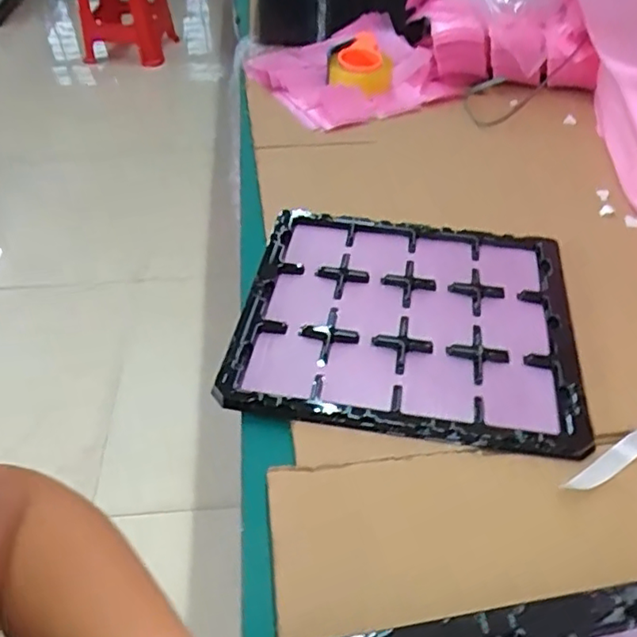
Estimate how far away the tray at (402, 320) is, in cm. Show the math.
Opposite edges: (212, 390), (595, 436)
Real size ≈ 44.9 cm
Size in pixels = sqrt((595 - 212)^2 + (436 - 390)^2) = 386 px
Focal length ≈ 610 px
Depth = focal length * real size / size in pixels = 610 * 44.9 / 386 = 71.0 cm
